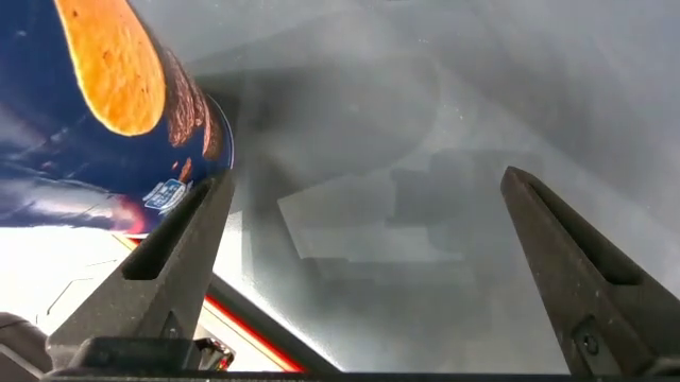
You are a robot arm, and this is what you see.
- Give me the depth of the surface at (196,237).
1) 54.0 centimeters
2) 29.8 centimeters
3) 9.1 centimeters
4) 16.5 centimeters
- 3) 9.1 centimeters
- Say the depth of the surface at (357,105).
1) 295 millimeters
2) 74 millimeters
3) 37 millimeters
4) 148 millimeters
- 4) 148 millimeters
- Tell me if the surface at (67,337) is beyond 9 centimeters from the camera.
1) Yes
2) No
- 2) No
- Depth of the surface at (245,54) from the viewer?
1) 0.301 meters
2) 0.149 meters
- 2) 0.149 meters
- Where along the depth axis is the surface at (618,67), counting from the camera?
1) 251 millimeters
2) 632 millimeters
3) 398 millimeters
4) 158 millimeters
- 4) 158 millimeters
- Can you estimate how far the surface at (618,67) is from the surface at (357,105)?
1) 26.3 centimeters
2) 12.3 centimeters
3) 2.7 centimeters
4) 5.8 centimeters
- 2) 12.3 centimeters
